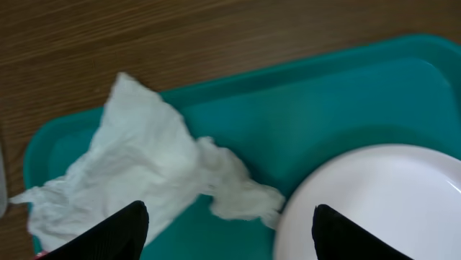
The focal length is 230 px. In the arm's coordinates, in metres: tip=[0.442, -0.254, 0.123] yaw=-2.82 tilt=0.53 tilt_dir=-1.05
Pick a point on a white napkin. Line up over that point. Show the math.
White napkin: pixel (145, 163)
Going straight down, the gripper lands at: (245, 177)
Gap right in the image ≈ -0.089 m
Gap up in the image ≈ 0.010 m
Image right, in the arm's axes = (cos(yaw), sin(yaw)) = (cos(-2.82), sin(-2.82)) = (-0.949, -0.316)
Image up, in the arm's axes = (-sin(yaw), cos(yaw)) = (0.316, -0.949)
Move = gap right × image right + gap up × image up = -0.089 × (-0.949, -0.316) + 0.010 × (0.316, -0.949) = (0.088, 0.019) m
Goal = tip + move = (0.442, -0.254) + (0.088, 0.019) = (0.530, -0.235) m
Length of the move = √(0.088² + 0.019²) = 0.090 m
Lined up before the move (within 0.02 m)? 0.090 ≥ 0.02, so no
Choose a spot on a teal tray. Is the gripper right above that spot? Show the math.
Teal tray: pixel (301, 110)
Going straight down, the gripper lands at: (245, 177)
Gap right in the image ≈ 0.050 m
Gap up in the image ≈ 0.059 m
Image right, in the arm's axes = (cos(yaw), sin(yaw)) = (cos(-2.82), sin(-2.82)) = (-0.949, -0.316)
Image up, in the arm's axes = (-sin(yaw), cos(yaw)) = (0.316, -0.949)
Move = gap right × image right + gap up × image up = 0.050 × (-0.949, -0.316) + 0.059 × (0.316, -0.949) = (-0.029, -0.072) m
Goal = tip + move = (0.442, -0.254) + (-0.029, -0.072) = (0.413, -0.326) m
Length of the move = √((-0.029)² + (-0.072)²) = 0.078 m
Lined up (within 0.02 m)? 0.078 ≥ 0.02, so no
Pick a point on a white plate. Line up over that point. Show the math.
White plate: pixel (390, 184)
Going straight down, the gripper lands at: (245, 177)
Gap right in the image ≈ 0.123 m
Gap up in the image ≈ -0.005 m
Image right, in the arm's axes = (cos(yaw), sin(yaw)) = (cos(-2.82), sin(-2.82)) = (-0.949, -0.316)
Image up, in the arm's axes = (-sin(yaw), cos(yaw)) = (0.316, -0.949)
Move = gap right × image right + gap up × image up = 0.123 × (-0.949, -0.316) + (-0.005) × (0.316, -0.949) = (-0.118, -0.034) m
Goal = tip + move = (0.442, -0.254) + (-0.118, -0.034) = (0.324, -0.288) m
Length of the move = √((-0.118)² + (-0.034)²) = 0.123 m
Lined up before the move (within 0.02 m)? 0.123 ≥ 0.02, so no
